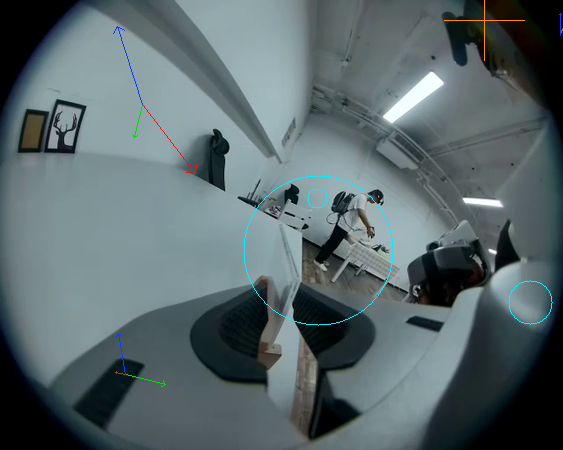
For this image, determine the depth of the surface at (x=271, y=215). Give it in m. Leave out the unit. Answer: 2.18
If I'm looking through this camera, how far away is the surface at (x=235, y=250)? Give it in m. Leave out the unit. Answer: 0.29
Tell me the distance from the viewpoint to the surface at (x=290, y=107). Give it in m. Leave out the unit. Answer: 1.53
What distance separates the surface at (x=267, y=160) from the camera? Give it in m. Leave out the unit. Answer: 2.17
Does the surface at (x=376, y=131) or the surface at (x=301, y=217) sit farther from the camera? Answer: surface at (x=376, y=131)
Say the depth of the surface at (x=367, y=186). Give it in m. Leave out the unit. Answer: 2.62
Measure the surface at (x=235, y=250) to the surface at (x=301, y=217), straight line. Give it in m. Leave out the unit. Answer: 1.12
